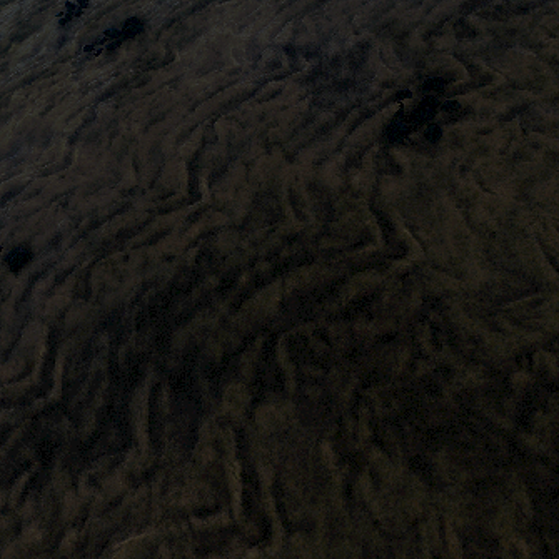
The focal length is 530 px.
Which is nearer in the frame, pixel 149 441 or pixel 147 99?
pixel 149 441

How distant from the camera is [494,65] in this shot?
10.9 feet

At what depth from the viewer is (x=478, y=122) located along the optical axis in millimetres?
3064

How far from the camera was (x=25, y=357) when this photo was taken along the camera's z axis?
306 centimetres

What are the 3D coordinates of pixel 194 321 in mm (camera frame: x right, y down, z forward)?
(-454, 202, 2861)

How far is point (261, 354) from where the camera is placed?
8.64 ft

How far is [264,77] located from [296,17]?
900 mm

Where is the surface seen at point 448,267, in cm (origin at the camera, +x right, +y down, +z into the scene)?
(80, -7, 260)

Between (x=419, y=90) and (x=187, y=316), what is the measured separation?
2066mm

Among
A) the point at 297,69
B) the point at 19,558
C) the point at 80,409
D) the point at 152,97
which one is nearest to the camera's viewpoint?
the point at 19,558

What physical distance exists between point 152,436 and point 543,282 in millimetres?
1886

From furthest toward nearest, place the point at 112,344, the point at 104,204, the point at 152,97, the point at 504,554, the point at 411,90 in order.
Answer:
the point at 152,97
the point at 104,204
the point at 411,90
the point at 112,344
the point at 504,554

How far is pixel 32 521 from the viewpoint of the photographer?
8.15ft

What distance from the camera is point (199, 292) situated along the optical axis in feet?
9.73

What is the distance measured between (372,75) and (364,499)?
275cm

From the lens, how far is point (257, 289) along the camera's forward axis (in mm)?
2867

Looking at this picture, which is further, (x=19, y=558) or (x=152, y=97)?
(x=152, y=97)

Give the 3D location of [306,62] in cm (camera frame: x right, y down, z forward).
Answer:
(20, -169, 395)

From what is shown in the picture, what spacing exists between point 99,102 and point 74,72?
2.88 feet

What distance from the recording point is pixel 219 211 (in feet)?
10.9

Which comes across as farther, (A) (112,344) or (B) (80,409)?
(A) (112,344)

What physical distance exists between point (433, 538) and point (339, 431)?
19.7 inches

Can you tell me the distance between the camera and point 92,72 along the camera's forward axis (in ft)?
16.4
